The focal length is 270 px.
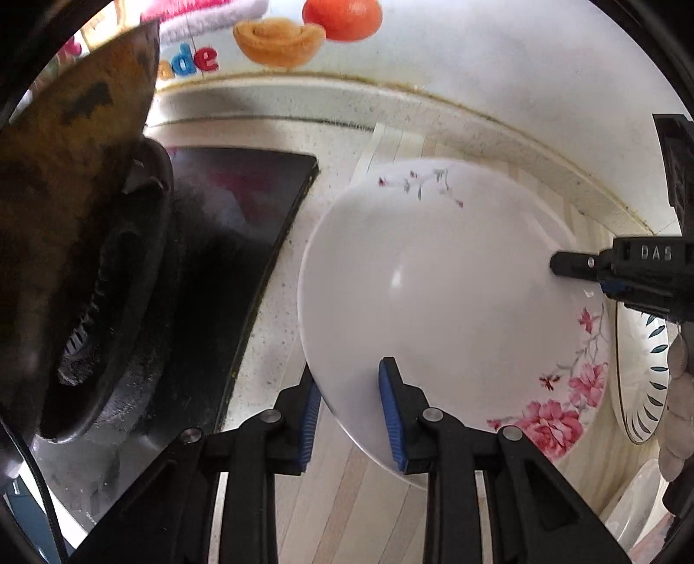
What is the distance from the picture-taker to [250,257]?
0.571 ft

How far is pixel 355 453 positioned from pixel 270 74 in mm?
346

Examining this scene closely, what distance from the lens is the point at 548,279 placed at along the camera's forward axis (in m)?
0.143

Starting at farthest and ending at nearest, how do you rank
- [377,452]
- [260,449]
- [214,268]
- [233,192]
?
[233,192], [214,268], [377,452], [260,449]

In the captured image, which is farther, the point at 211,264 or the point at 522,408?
the point at 211,264

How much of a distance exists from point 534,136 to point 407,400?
285 millimetres

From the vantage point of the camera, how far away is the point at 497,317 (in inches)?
6.17

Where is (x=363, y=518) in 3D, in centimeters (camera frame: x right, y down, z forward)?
(1.0, 14.0, 12.0)

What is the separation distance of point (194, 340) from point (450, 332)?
0.531 feet

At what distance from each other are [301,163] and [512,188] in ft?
0.551

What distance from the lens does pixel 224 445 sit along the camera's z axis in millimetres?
66

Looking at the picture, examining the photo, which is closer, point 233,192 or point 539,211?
point 539,211

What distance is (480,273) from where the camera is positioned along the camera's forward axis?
0.163 m

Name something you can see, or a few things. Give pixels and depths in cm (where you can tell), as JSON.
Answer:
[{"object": "floral plate", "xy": [455, 312], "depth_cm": 16.0}, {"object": "wok", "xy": [65, 242]}]

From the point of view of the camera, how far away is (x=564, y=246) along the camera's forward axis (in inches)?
5.47

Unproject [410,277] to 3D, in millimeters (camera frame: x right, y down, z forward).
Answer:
(40, -10, 164)

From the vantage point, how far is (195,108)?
0.238 meters

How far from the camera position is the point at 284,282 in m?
0.171
